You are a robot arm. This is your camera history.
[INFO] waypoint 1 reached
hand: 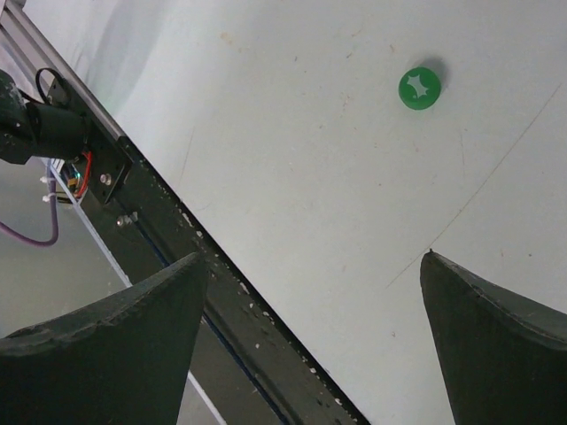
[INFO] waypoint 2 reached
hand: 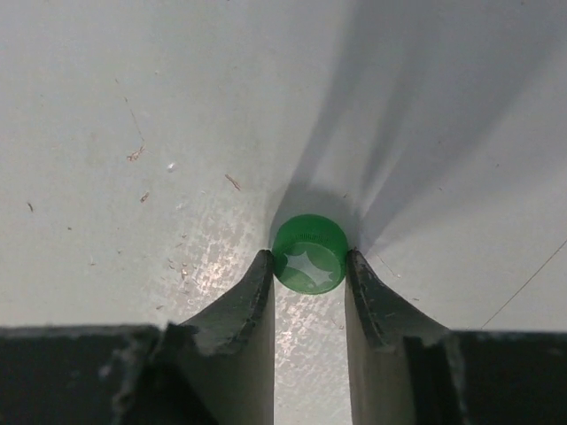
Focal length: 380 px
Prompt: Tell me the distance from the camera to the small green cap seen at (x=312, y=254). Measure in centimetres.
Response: 13.5

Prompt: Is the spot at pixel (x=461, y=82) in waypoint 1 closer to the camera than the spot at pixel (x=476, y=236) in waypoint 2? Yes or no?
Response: no

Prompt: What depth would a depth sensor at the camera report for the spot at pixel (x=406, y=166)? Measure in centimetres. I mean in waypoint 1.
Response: 29.1

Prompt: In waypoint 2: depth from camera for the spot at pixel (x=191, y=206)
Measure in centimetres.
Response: 15.0

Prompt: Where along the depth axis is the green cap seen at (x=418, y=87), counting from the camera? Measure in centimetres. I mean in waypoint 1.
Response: 27.3

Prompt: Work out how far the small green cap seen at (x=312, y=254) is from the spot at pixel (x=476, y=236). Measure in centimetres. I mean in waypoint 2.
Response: 6.1

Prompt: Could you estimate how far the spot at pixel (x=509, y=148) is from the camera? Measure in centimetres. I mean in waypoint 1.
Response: 25.1

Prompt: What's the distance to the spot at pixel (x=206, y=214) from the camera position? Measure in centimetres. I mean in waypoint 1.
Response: 40.3

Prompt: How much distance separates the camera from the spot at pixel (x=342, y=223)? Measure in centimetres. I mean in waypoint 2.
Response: 14.1

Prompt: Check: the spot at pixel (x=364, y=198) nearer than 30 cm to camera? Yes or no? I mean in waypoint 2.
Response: yes

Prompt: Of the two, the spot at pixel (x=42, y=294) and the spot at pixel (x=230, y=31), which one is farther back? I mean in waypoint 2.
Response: spot at pixel (x=42, y=294)

